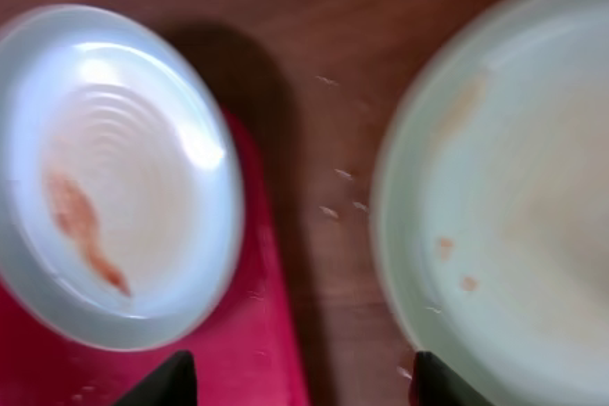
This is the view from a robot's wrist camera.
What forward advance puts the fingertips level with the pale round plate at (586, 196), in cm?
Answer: 10.2cm.
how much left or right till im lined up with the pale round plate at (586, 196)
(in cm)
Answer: Right: 11.8cm.
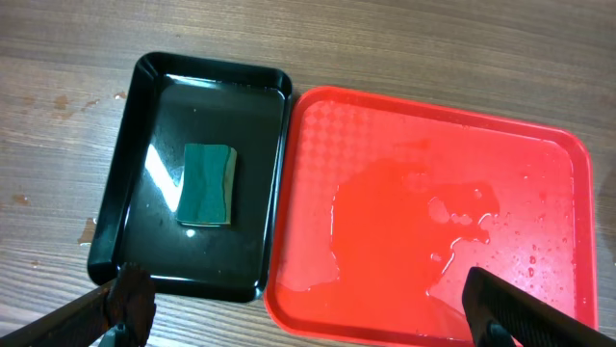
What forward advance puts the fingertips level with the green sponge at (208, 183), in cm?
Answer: 24.2cm.
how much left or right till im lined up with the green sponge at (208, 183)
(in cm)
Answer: Left: 11.3cm.
